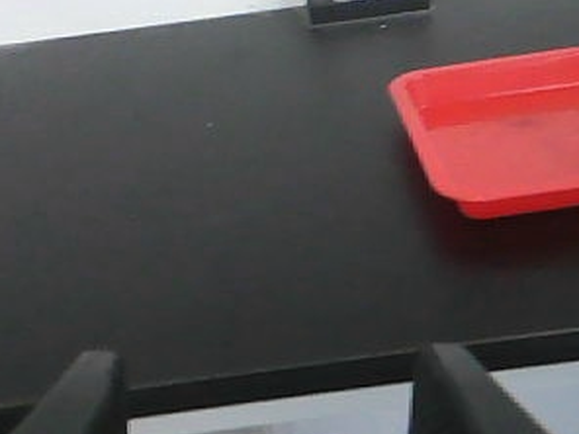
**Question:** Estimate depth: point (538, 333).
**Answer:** 23.6 in

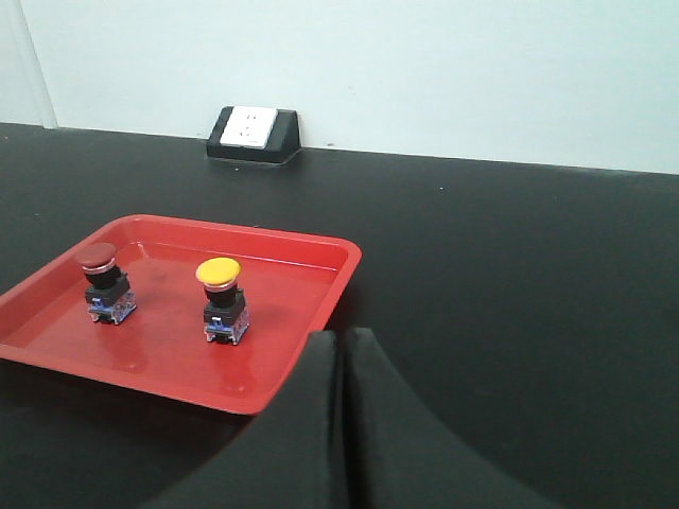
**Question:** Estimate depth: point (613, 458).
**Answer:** 14.9 in

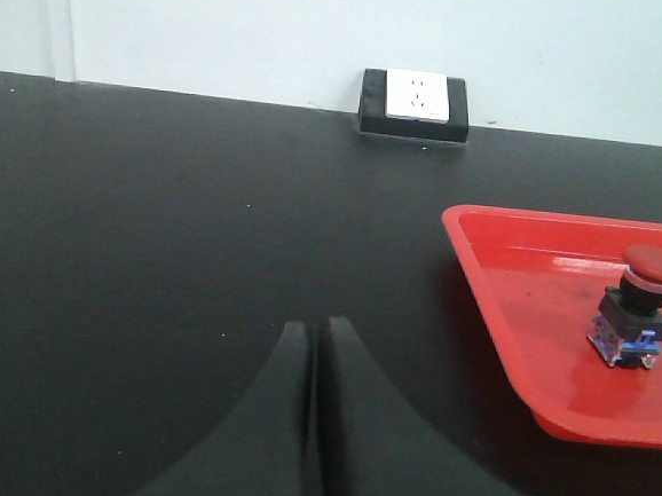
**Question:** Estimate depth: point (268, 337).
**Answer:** 14.7 in

